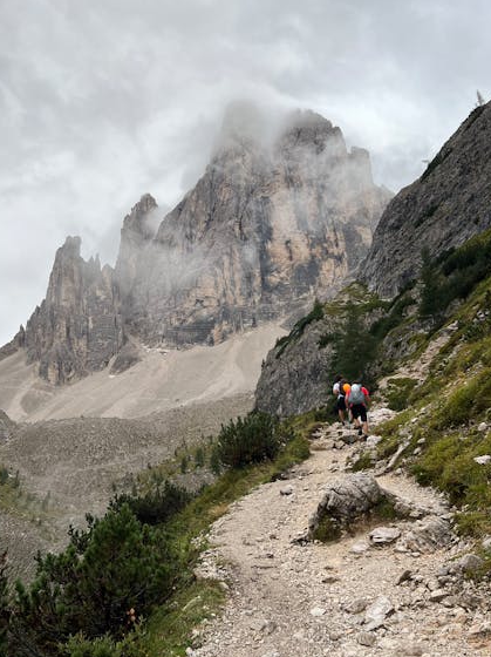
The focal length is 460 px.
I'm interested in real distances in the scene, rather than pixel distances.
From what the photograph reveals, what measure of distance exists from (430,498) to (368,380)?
2536 cm

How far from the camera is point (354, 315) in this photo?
139 feet

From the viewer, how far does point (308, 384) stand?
2444 inches

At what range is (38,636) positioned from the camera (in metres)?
7.64

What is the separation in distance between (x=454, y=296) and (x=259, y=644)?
37.3 m

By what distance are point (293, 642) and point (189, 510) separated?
1225 centimetres

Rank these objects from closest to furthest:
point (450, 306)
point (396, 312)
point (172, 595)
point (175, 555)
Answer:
point (172, 595), point (175, 555), point (450, 306), point (396, 312)

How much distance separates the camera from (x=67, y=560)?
8.69m

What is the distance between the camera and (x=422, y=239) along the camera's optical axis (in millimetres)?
70994

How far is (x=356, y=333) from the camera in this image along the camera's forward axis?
39.5 metres

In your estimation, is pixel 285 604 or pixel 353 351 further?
pixel 353 351

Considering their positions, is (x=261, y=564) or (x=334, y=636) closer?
(x=334, y=636)

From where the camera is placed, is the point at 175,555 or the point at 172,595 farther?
the point at 175,555

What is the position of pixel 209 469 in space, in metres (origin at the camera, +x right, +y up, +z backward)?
(-5.28, -20.54, -67.13)

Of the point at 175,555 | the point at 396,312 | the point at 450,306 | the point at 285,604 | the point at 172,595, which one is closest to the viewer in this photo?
the point at 285,604

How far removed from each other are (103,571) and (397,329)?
4188 cm

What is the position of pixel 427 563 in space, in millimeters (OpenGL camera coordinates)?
(2516, -3249, -6430)

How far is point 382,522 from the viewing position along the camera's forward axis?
8.34 m

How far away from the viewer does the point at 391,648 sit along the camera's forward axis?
4.91 metres

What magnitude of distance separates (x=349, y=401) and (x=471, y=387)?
7451 mm

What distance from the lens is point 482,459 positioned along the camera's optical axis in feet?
26.2

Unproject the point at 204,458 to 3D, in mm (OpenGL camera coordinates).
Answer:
(-6867, -21693, -77239)

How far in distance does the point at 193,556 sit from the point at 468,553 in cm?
577
